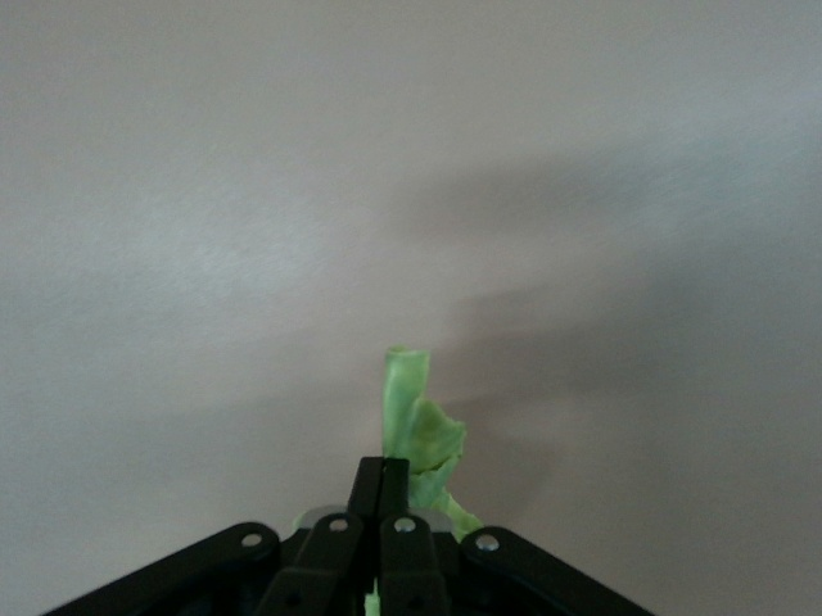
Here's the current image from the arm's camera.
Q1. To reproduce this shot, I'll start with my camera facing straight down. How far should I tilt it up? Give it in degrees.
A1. About 9 deg

